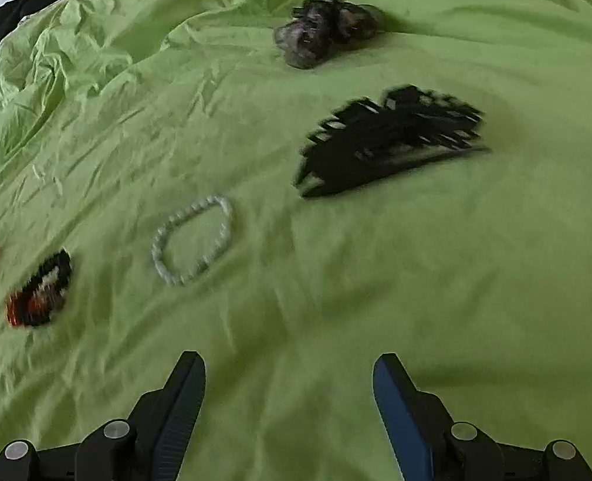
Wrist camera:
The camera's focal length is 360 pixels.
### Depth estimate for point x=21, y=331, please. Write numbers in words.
One hundred ninety-eight millimetres.

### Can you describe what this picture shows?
A gripper's two dark fingers point toward a wrinkled green cloth with a few hair accessories and bracelets spread out on it.

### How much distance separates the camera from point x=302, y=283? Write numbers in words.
One hundred sixty-eight millimetres.

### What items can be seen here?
A black hair clip, a pale beaded bracelet, a black and reddish bracelet, a dark bunched-up scrunchie-like item, a green cloth and two gripper fingers.

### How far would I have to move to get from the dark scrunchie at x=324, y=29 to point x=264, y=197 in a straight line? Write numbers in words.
One hundred eighty-two millimetres.

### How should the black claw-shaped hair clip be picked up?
Gently, without bending its teeth.

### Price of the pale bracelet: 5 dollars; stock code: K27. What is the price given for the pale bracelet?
5 dollars

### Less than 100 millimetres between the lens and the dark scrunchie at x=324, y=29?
No.

